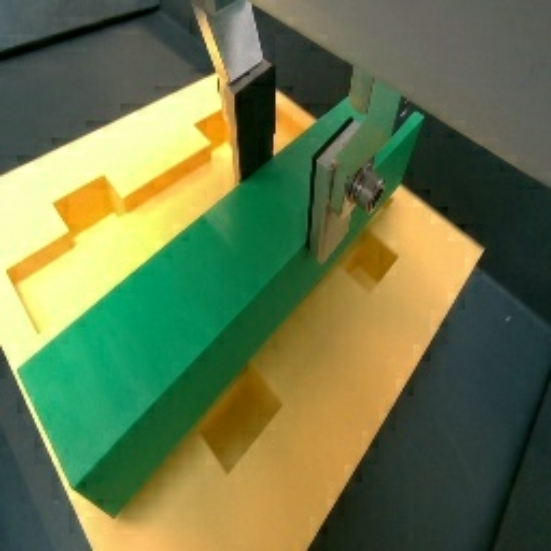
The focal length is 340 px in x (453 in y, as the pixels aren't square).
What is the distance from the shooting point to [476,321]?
25.1 centimetres

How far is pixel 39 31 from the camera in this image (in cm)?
38.2

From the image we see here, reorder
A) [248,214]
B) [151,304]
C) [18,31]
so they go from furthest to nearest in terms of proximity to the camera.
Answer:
[18,31], [248,214], [151,304]

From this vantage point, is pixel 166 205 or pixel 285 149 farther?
pixel 166 205

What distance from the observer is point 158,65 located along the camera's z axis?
39.2cm

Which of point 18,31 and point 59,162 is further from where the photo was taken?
point 18,31

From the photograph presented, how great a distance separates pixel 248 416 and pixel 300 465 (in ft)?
0.14

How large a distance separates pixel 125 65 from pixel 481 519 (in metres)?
0.45

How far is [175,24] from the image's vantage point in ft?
1.47

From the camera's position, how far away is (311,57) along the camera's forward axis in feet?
1.08

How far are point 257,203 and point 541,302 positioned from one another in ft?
0.80

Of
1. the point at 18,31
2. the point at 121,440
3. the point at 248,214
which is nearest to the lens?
the point at 121,440

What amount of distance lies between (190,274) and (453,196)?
241mm

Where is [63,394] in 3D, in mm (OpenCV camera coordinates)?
(-61, 27, 98)

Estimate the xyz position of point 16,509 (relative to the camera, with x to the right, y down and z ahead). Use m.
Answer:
(-0.127, 0.088, 0.167)

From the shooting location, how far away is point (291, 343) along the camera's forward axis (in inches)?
6.54

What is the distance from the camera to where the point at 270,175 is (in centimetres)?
14.9

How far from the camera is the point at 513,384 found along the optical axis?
0.747 ft

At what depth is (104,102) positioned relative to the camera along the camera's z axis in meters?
0.34

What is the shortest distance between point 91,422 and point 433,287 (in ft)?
0.58

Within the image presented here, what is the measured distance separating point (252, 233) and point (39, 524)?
0.502 feet

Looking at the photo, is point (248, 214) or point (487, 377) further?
point (487, 377)

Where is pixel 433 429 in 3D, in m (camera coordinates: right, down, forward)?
(0.102, 0.072, 0.206)
